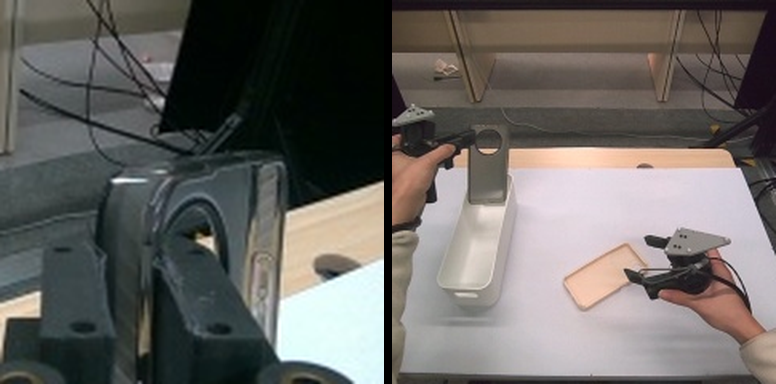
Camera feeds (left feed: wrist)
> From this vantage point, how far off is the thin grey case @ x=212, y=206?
roughly 126 millimeters
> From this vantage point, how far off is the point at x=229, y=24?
roughly 1535 millimeters
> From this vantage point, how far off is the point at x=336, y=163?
roughly 1517 millimeters
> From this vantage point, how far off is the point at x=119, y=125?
roughly 2075 millimeters
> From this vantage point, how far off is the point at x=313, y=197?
roughly 1593 millimeters
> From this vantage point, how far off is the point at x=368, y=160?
roughly 1448 millimeters
